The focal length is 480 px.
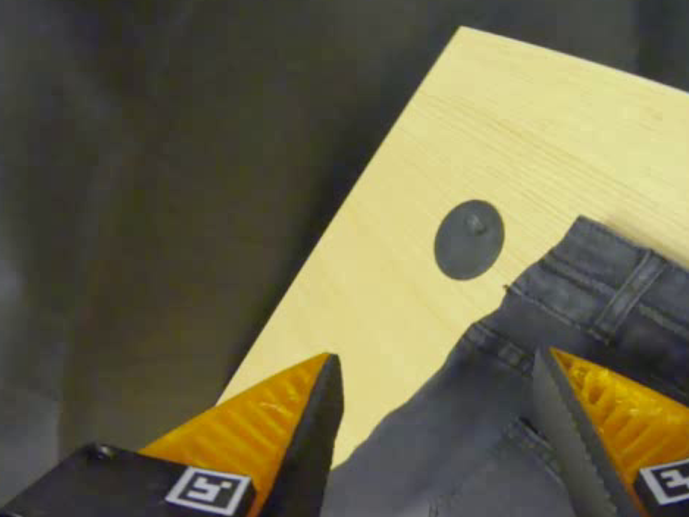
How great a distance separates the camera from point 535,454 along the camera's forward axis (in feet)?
0.64

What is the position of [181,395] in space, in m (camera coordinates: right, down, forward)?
(-0.182, 0.176, 0.479)

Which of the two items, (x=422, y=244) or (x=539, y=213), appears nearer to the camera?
(x=539, y=213)

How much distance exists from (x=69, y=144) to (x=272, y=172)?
0.522 feet

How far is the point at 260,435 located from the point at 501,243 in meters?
0.20

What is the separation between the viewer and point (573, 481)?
0.10 metres

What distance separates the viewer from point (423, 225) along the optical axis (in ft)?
1.05

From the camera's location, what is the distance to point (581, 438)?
93mm

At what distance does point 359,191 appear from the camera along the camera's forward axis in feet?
1.29

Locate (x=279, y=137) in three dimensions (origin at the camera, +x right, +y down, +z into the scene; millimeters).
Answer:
(-51, -101, 343)

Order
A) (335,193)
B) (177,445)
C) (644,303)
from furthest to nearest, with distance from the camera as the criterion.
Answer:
(335,193) → (644,303) → (177,445)

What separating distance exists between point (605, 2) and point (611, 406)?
1.409 feet

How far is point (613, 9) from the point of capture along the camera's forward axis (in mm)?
338

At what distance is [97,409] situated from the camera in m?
0.44

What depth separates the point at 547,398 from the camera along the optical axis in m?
0.13

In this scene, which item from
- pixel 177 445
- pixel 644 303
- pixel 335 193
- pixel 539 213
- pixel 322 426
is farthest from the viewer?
pixel 335 193

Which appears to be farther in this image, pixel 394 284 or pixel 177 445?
pixel 394 284

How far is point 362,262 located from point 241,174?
0.392 feet

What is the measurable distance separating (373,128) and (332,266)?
135 mm

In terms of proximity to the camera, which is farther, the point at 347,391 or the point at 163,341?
the point at 163,341

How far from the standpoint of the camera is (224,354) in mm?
464

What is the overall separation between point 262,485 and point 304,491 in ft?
0.07

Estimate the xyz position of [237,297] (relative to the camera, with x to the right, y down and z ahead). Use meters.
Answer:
(-0.098, 0.043, 0.424)
